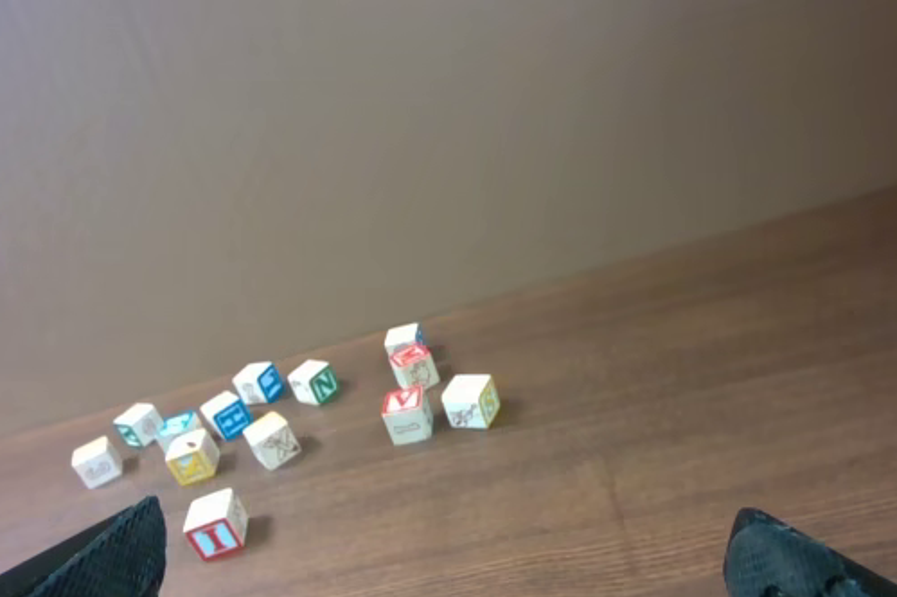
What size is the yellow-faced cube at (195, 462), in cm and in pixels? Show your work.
True size ≈ 4.1 cm
Opposite edges: (182, 435), (203, 478)
Apparent size = √((203 − 182)² + (478 − 435)²) = 48 px
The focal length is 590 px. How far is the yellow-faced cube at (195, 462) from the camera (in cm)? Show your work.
Distance = focal length × true size / apparent size = 590 × 4.1 / 48 = 50.4 cm
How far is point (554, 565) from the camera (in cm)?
30.9
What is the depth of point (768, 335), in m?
0.43
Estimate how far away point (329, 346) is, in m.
0.66
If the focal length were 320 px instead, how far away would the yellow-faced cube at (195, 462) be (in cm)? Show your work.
Distance = focal length × true size / apparent size = 320 × 4.1 / 48 = 27.3 cm
